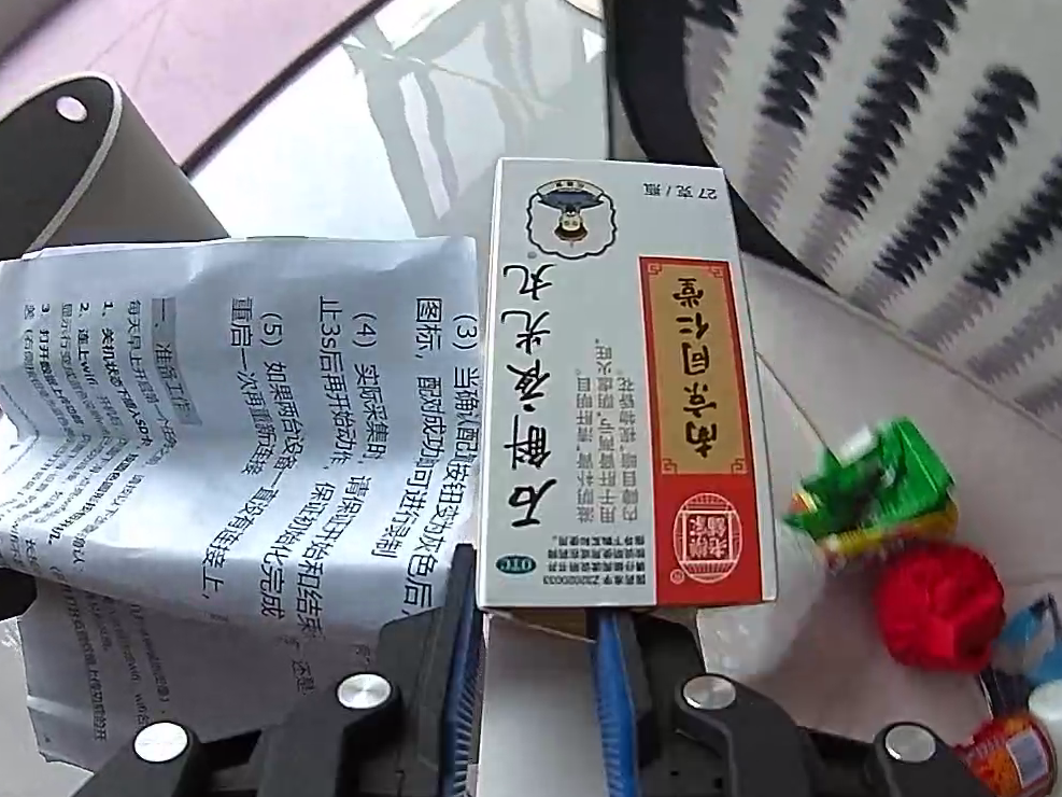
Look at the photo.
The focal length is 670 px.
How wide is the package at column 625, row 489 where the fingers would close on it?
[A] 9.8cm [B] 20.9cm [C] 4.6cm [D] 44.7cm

[C] 4.6cm

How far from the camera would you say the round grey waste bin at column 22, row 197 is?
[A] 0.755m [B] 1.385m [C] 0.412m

[C] 0.412m

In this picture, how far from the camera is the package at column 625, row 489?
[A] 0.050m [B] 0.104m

[B] 0.104m

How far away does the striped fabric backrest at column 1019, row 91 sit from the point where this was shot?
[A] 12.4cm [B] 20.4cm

[B] 20.4cm

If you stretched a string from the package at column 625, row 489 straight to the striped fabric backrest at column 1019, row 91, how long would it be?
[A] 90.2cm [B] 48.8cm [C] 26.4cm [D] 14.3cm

[C] 26.4cm

